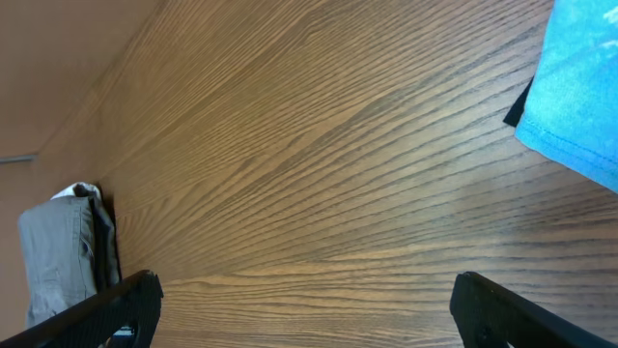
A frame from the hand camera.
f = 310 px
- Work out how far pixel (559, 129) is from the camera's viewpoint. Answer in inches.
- 7.0in
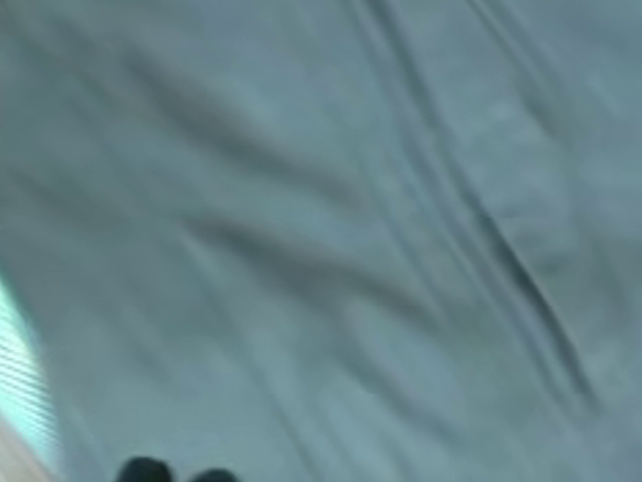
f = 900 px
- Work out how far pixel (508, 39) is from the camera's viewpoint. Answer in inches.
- 7.9in
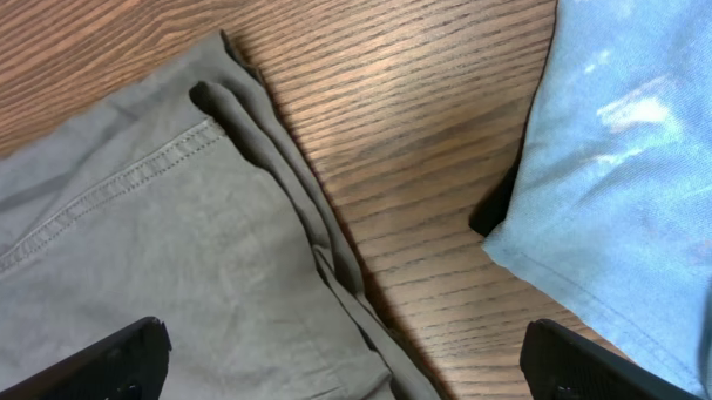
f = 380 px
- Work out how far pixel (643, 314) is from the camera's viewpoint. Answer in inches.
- 6.9in
